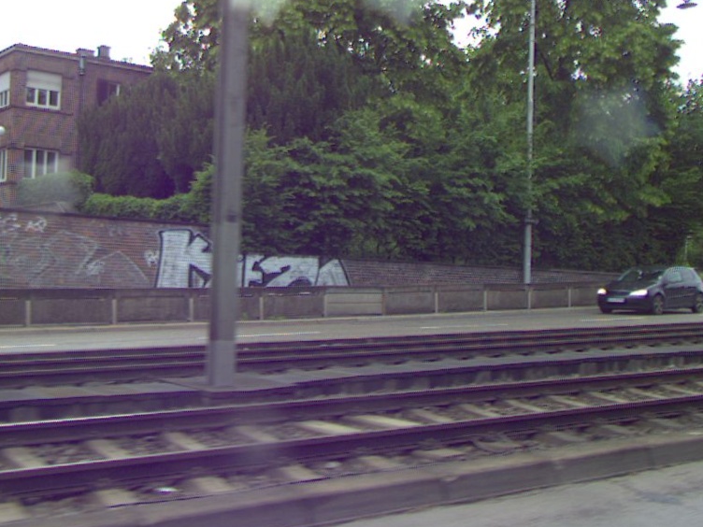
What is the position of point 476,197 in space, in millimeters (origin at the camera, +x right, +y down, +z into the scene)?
(3886, -2064, 30941)

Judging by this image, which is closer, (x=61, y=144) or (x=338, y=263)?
(x=338, y=263)

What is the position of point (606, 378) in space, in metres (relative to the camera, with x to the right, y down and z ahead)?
(2.78, 1.24, 11.02)

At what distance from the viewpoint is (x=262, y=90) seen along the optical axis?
27.8 metres

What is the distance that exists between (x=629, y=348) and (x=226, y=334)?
21.3 ft

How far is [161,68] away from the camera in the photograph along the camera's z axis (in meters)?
34.0

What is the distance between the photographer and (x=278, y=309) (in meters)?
23.7

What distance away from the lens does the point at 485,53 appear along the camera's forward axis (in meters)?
36.4

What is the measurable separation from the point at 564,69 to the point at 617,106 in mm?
2733

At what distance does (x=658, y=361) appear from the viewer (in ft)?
38.2

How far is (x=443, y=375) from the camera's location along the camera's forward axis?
420 inches

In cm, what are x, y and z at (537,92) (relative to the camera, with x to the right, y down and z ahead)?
(671, -614, 3595)

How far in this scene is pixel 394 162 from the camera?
29070 millimetres

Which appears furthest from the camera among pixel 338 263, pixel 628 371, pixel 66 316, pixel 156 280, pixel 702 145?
pixel 702 145

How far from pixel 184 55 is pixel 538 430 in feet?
104

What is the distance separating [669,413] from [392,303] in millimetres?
18452

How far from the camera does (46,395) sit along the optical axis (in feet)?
24.4

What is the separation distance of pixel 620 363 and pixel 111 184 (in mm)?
25425

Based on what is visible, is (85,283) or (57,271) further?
(57,271)

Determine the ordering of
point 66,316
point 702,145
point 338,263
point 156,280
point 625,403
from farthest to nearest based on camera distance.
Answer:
point 702,145, point 338,263, point 156,280, point 66,316, point 625,403

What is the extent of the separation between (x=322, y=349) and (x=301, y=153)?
16.7m

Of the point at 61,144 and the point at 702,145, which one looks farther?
the point at 702,145

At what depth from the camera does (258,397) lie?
25.9ft
